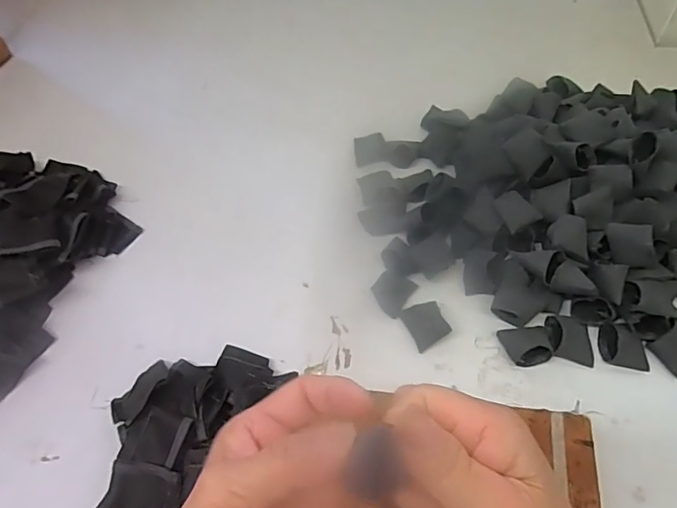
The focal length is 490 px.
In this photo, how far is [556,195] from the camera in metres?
0.465

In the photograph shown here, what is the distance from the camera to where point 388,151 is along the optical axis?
0.556 m

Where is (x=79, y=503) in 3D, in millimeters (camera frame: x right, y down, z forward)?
(-197, 191, 384)

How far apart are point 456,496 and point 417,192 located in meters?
0.367

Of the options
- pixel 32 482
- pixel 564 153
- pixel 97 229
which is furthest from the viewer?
pixel 97 229

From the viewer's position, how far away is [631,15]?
69.2 centimetres

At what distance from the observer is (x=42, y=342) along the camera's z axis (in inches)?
18.38

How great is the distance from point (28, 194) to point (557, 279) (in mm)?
521

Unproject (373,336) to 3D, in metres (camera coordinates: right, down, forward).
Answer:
(0.033, 0.075, 0.449)

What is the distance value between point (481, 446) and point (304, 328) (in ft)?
0.909

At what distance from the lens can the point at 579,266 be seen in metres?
0.431

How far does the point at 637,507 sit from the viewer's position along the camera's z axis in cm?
36.0

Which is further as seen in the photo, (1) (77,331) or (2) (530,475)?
(1) (77,331)

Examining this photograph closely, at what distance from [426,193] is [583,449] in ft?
0.887

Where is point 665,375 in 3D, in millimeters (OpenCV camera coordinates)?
(279, 103, 407)

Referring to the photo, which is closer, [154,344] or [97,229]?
[154,344]

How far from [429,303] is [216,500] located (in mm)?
302

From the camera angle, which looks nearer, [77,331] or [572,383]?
[572,383]

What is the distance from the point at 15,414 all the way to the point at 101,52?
53.4 centimetres

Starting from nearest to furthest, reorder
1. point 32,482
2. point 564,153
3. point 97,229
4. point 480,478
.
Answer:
point 480,478
point 32,482
point 564,153
point 97,229

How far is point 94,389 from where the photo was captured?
44.1 centimetres

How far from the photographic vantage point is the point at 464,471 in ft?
0.614

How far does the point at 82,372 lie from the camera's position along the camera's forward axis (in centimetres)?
45.2
